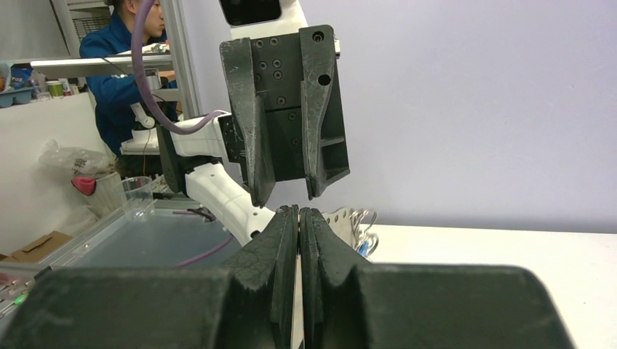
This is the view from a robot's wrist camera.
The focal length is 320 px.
Which would the camera see as farther away: the spot at pixel x=36, y=187 or the spot at pixel x=600, y=273?
The spot at pixel x=36, y=187.
How far from the camera would you say the spot at pixel x=441, y=213 is? Measure in centimetres.
67.9 cm.
Depth reading at the spot at pixel x=418, y=132? Measure in centimetres.
61.8 cm.
If you measured straight from the spot at pixel x=464, y=175 to the spot at pixel x=450, y=247 with a ruler, what would you get? Measure in centimetres.
14.9 cm.
